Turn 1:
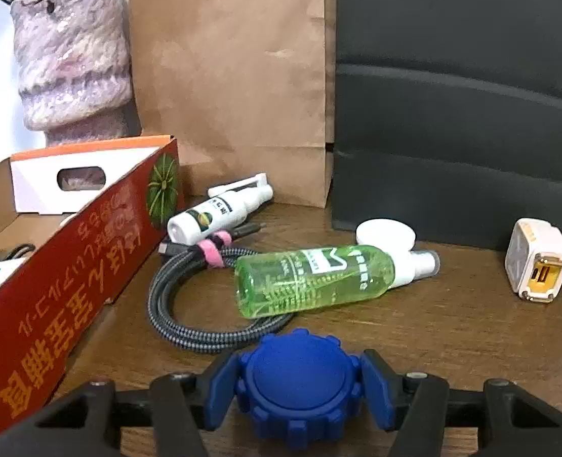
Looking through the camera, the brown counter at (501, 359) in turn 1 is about 174 mm away.
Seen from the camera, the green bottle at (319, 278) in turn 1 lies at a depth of 195 mm.
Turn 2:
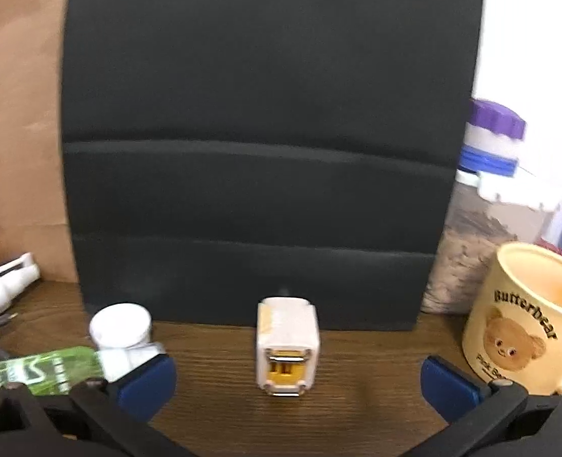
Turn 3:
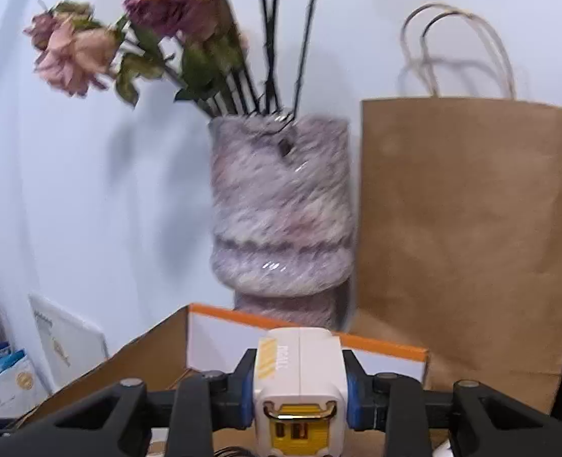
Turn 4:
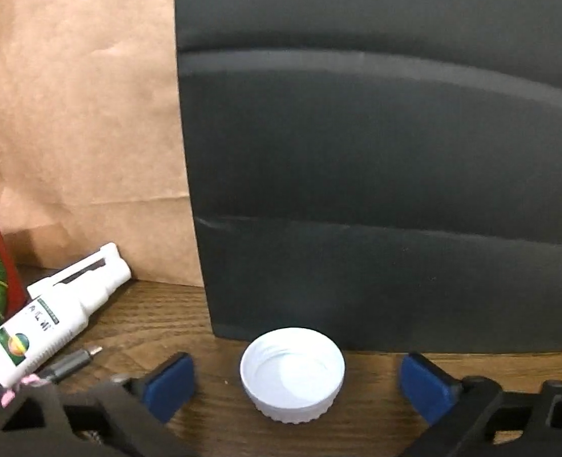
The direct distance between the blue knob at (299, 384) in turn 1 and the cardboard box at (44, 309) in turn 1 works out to 135 mm.
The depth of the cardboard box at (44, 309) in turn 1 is 162 mm.
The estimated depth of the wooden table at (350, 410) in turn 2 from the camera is 204 mm.
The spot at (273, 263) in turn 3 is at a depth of 310 mm.
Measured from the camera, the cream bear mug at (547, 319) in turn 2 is 183 mm away.
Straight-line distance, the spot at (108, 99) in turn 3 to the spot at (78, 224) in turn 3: 274 mm.
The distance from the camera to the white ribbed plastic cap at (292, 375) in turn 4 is 141 mm.
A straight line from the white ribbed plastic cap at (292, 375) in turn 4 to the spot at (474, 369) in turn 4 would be 91 mm long.
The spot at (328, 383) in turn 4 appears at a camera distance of 137 mm.
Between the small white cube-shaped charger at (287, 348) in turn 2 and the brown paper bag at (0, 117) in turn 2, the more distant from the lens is the brown paper bag.
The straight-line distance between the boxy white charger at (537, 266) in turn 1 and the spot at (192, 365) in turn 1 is 221 mm.
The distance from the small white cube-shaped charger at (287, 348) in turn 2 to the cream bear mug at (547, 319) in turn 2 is 161 mm.
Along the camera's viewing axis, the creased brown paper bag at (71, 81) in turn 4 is 173 mm out.
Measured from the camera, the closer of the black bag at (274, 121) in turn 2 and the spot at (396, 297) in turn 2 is the black bag at (274, 121) in turn 2.
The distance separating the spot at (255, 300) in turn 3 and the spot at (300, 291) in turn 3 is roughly 53 mm.
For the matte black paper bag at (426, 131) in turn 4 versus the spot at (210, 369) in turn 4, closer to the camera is the matte black paper bag at (426, 131) in turn 4.
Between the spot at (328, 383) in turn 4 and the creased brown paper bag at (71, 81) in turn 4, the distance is 199 mm.
